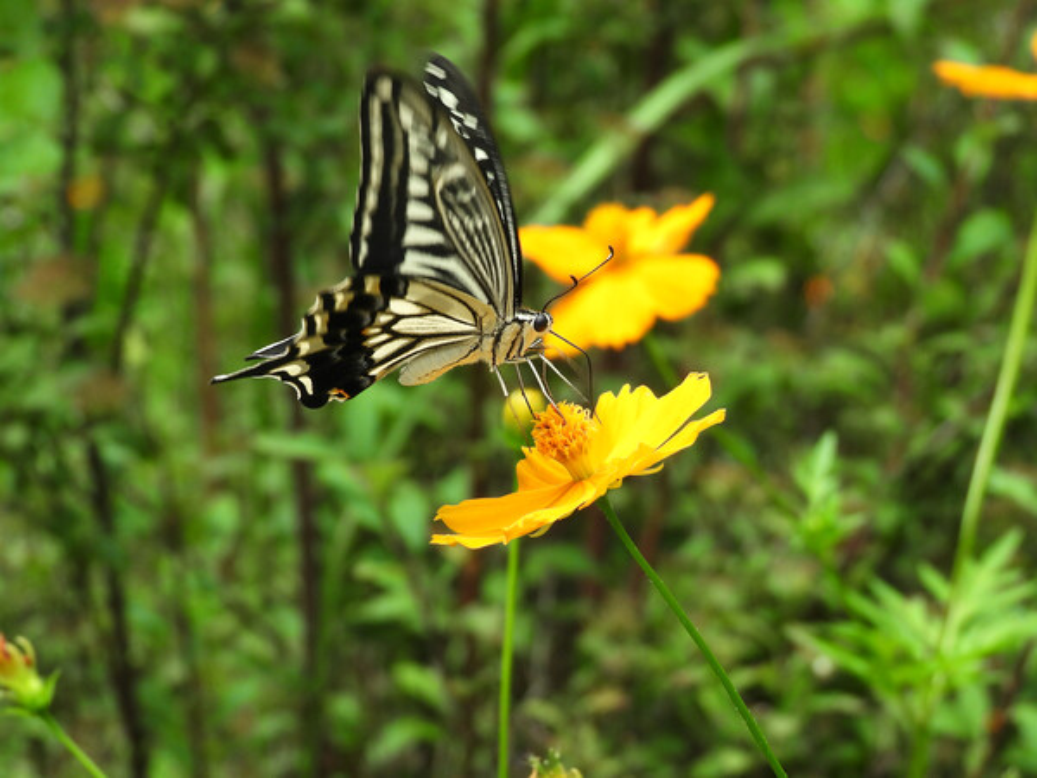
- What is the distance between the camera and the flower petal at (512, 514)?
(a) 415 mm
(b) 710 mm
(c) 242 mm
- (c)
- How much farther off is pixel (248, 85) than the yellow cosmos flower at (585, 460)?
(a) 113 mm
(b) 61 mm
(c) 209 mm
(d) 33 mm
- (a)
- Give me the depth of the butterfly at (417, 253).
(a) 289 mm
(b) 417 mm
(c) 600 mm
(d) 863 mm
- (a)
